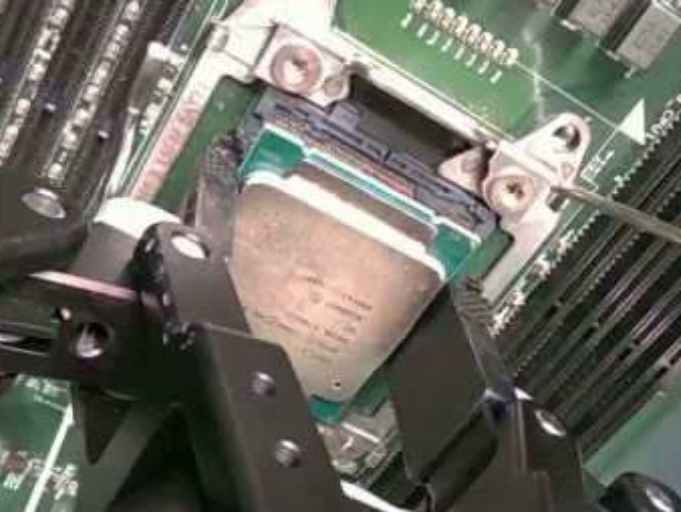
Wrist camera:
If you measured from the camera, how much farther would the spot at pixel (474, 331) be than the spot at pixel (146, 498) in mm?
Answer: 63 mm.
Pick the farther one: the spot at pixel (51, 212) or the spot at pixel (196, 85).
Answer: The spot at pixel (196, 85).
what is distance of the spot at pixel (653, 250) to the camera
(Unit: mm)
Answer: 164 mm.
How far off is the spot at pixel (412, 204) from whoever took this picture in mm?
Answer: 144 mm.
depth from camera for the spot at pixel (450, 75)
(Unit: mm)
Answer: 147 mm.
What is the distance between the spot at pixel (653, 250) and the spot at pixel (196, 85), measured point to point in mm?
Answer: 95 mm.
Now find how far the spot at pixel (450, 75) is from the spot at pixel (146, 498). (Unit: mm)
Answer: 99 mm.
